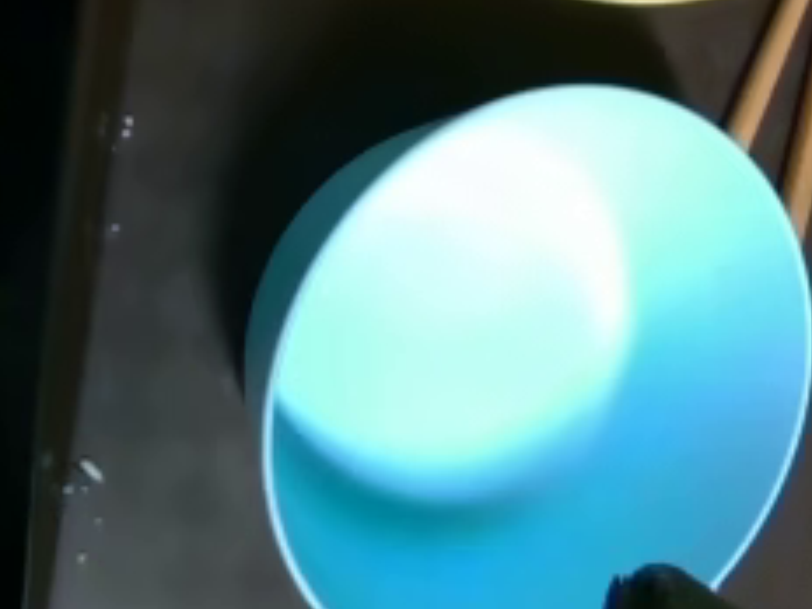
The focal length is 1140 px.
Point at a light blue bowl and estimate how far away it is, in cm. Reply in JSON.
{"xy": [530, 341], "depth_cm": 26.2}
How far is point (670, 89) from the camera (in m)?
0.267
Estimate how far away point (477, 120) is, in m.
0.204
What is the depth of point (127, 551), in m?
0.243
